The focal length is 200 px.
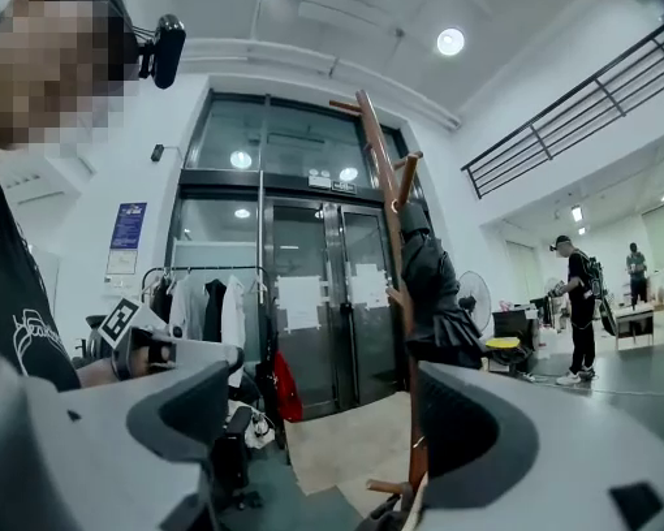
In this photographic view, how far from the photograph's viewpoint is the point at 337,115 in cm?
298.6

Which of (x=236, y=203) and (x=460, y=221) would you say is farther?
(x=460, y=221)

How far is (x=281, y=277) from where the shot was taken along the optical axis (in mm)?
1919

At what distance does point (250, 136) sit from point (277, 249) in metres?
1.690

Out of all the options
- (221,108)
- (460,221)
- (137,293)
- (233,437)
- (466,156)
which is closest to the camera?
(233,437)

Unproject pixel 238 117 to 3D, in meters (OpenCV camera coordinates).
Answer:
(-1.300, -2.137, 2.264)

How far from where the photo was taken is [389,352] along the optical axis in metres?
2.173

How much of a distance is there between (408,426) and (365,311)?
3.970ft

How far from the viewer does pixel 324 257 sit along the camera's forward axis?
2.148 metres

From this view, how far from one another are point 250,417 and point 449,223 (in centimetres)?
328.0

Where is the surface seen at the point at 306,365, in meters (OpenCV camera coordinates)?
(-0.243, 0.986, 1.803)

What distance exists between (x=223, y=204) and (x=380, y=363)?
8.189 ft

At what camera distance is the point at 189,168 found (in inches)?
67.23

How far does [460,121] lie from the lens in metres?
3.356

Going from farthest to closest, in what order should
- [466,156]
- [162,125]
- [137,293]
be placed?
1. [466,156]
2. [162,125]
3. [137,293]

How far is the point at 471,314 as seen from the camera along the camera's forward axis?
2193 mm

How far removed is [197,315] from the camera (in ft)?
4.211

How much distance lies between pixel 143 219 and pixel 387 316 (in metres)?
2.661

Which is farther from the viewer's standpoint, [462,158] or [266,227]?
[462,158]

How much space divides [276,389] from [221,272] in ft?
3.510

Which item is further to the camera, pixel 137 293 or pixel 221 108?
pixel 221 108

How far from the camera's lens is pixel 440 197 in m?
2.856

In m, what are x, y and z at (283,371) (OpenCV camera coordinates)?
(-0.351, 0.780, 1.306)
